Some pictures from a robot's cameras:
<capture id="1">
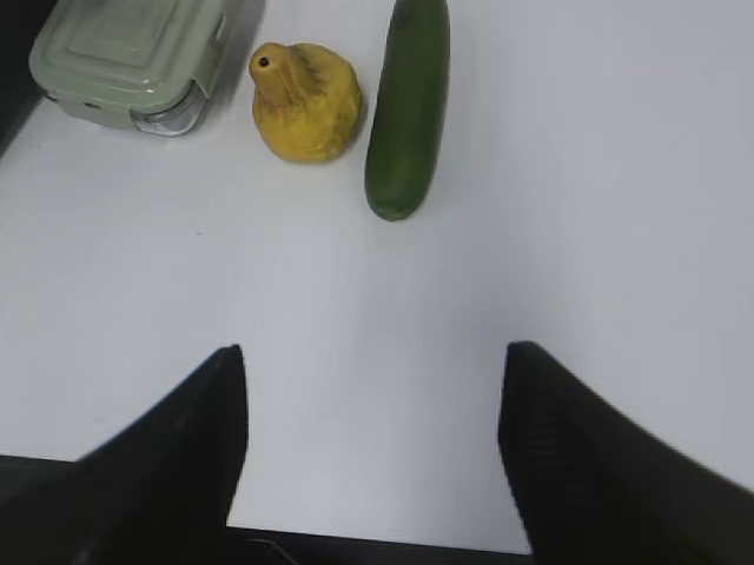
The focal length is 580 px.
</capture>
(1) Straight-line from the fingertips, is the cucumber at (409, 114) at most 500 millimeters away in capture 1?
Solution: Yep
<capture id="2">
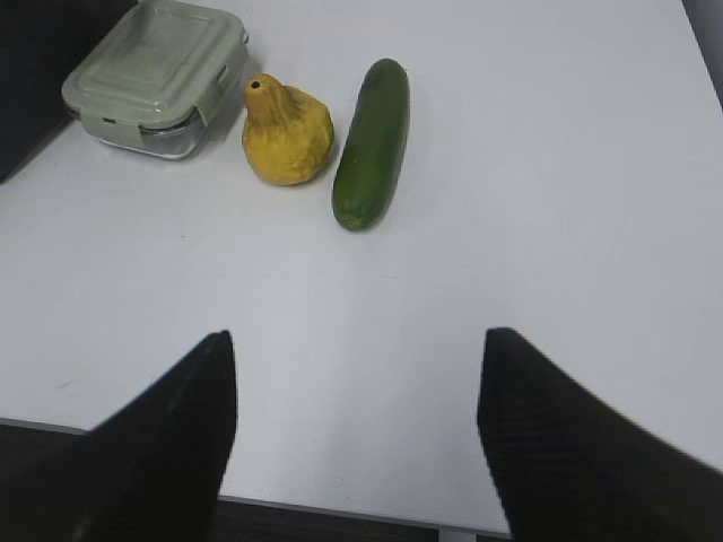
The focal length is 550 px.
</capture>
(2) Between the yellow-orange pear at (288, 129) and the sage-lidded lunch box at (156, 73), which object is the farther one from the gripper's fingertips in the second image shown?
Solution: The sage-lidded lunch box
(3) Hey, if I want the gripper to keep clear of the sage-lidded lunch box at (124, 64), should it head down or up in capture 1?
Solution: Down
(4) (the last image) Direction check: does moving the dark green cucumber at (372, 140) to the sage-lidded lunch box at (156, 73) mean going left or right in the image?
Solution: Left
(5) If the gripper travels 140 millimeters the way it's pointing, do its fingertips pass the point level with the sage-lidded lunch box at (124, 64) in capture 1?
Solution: Nope
